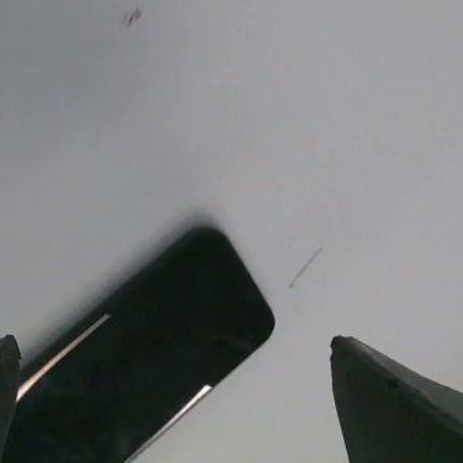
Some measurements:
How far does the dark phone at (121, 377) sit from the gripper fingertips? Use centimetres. 9.3 centimetres
